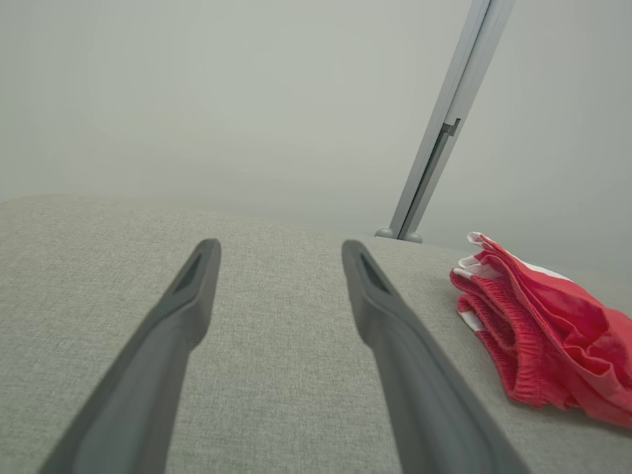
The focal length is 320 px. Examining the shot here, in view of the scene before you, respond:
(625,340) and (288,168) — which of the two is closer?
(625,340)

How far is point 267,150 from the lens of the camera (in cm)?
66.4

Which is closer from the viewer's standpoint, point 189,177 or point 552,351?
point 552,351

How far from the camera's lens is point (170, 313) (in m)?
0.073

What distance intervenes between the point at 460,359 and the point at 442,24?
56.9 cm

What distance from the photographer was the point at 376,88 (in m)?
0.614

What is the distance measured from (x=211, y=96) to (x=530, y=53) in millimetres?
599

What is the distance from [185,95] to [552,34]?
0.686m

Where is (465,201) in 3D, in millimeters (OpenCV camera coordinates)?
(333, -81, 739)

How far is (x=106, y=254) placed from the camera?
29.5 centimetres

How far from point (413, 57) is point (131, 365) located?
67.2 centimetres

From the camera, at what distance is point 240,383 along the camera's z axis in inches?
8.27

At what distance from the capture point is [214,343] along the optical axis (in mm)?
231

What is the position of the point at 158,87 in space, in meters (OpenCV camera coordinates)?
(-0.307, -0.292, 0.594)

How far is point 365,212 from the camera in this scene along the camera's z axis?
0.743 m

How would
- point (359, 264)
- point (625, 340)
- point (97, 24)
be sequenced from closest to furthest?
point (359, 264) → point (625, 340) → point (97, 24)

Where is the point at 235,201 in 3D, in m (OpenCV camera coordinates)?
(-0.182, -0.082, 0.719)

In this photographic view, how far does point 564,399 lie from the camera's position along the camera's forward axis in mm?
232

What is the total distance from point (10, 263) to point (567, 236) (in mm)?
1015

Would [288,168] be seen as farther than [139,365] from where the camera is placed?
Yes

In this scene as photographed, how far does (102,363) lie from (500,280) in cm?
31.1

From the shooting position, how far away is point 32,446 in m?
0.152

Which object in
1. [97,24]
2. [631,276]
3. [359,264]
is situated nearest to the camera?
[359,264]
